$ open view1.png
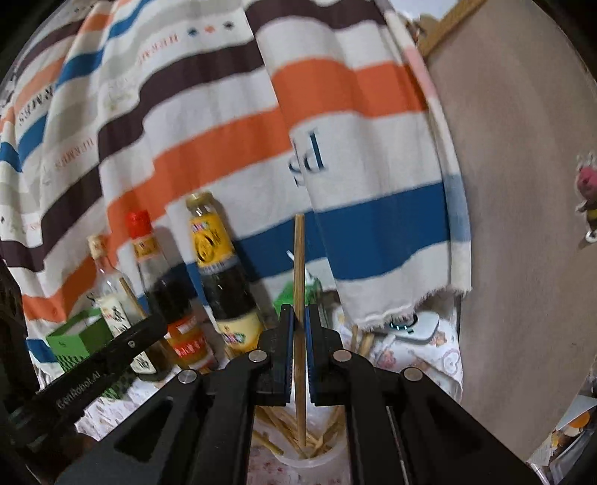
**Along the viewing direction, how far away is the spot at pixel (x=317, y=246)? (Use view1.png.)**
Approximately 289 mm.

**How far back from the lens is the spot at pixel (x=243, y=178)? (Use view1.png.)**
Approximately 262 mm.

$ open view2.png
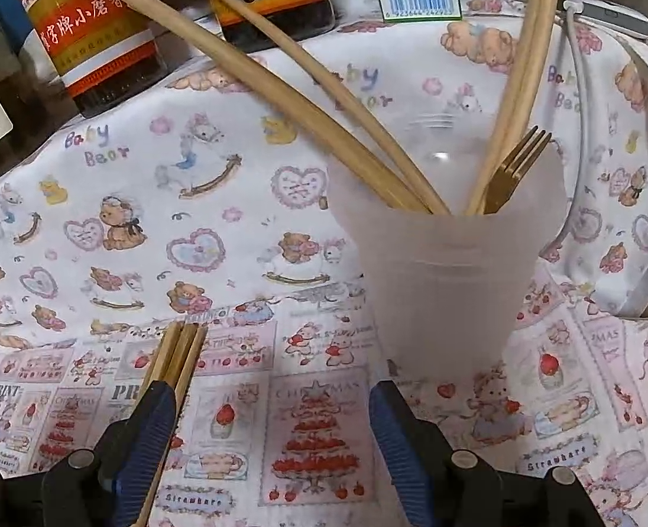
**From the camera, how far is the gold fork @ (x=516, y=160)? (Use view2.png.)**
Approximately 135 mm.

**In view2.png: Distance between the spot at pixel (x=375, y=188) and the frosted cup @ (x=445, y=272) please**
Approximately 48 mm.

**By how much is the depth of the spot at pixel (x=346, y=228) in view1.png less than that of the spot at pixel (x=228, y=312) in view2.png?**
53 mm.

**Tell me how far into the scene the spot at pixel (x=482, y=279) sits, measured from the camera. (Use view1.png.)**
Approximately 186 mm.

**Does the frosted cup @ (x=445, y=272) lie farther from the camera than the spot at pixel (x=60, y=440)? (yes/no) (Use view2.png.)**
No.

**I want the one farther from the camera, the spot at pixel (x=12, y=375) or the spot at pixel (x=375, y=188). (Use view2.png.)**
The spot at pixel (x=12, y=375).

